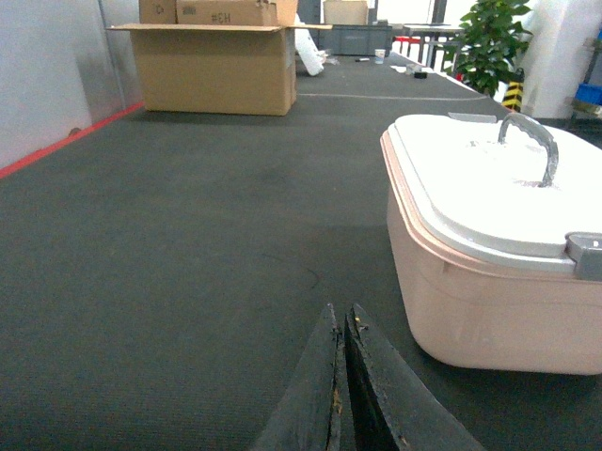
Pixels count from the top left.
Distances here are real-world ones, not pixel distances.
Measured point to point, point (325, 249) and point (258, 313) are 15.0 centimeters apart.
The offset in depth of point (340, 172) relative to the box at (489, 301) is 50.3 centimeters.
The camera sees point (258, 313) at a depth of 41.2 centimeters.
